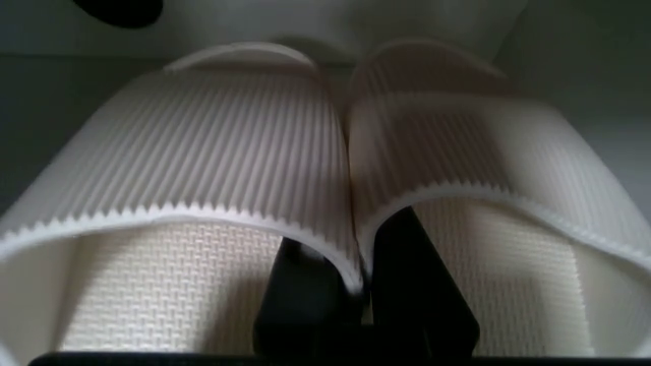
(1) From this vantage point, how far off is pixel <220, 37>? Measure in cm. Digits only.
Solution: 22.0
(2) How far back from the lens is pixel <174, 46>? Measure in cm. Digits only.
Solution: 22.3
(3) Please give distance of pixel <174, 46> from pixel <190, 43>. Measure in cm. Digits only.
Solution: 1.2
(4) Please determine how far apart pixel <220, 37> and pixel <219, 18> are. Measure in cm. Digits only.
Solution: 1.3
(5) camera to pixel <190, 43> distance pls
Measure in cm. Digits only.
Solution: 22.2
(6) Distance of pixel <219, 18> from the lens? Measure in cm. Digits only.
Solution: 20.9
